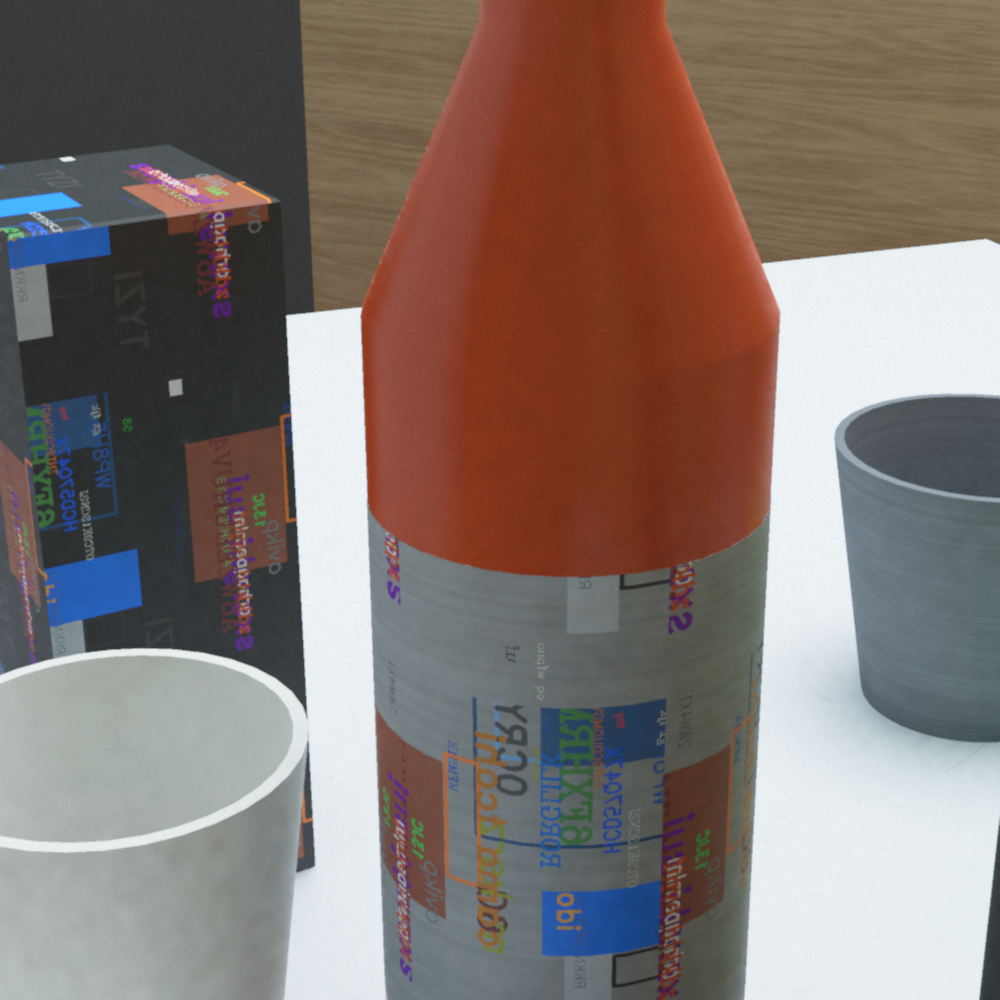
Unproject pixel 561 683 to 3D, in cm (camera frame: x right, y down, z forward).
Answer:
(1.1, 3.2, 33.0)

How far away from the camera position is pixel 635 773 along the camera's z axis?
1.111ft

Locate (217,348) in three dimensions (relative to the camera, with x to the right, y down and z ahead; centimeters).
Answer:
(-6.6, -3.5, 44.2)

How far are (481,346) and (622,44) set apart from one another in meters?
0.055

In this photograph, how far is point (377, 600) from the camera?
352 mm

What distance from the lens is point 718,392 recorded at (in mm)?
318

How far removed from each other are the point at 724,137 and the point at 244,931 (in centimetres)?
263.5

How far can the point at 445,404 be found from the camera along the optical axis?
31.7cm

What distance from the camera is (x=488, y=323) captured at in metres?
0.311

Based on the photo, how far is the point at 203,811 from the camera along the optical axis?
422 millimetres

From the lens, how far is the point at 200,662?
413 mm

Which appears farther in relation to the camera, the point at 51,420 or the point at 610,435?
the point at 51,420

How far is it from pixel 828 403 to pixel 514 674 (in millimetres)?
537

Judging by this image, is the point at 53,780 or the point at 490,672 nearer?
the point at 490,672

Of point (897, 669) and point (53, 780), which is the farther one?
point (897, 669)

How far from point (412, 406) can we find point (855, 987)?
0.217 meters

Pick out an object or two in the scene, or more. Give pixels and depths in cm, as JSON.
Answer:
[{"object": "box", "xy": [147, 419], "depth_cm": 43.9}]

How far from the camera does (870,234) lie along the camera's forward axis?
2826 millimetres
